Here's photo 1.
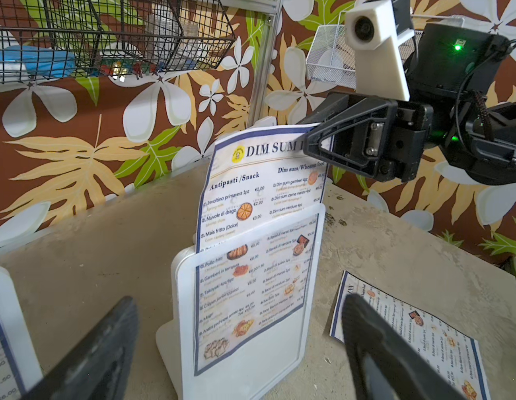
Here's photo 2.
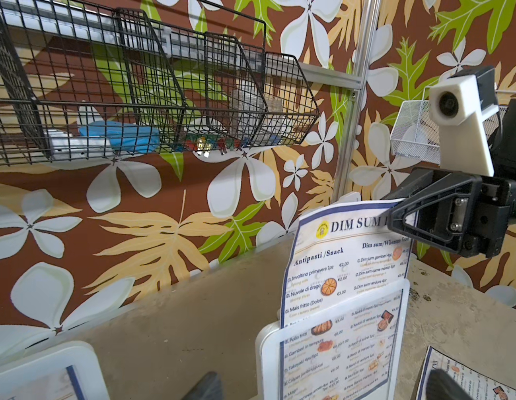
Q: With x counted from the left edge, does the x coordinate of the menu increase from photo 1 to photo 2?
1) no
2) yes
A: 2) yes
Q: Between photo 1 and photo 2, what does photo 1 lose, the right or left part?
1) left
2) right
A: 1) left
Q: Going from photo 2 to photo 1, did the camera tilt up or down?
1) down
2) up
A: 1) down
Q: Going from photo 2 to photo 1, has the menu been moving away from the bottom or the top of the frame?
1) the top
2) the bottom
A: 2) the bottom
